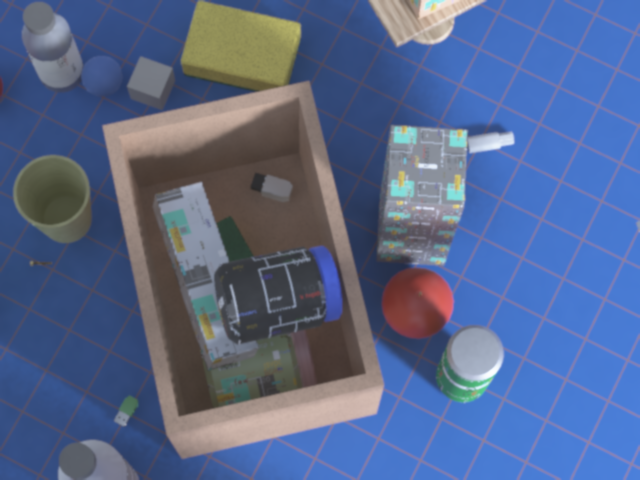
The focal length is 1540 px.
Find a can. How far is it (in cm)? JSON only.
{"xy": [469, 363], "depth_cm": 143.0}
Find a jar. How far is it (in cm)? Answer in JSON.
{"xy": [277, 293], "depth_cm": 138.2}
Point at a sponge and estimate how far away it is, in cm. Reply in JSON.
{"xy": [240, 48], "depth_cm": 161.3}
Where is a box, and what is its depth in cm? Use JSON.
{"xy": [421, 194], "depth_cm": 138.6}
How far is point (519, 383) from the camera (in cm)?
156.1
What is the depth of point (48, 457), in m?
1.539
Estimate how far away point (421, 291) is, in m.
1.518
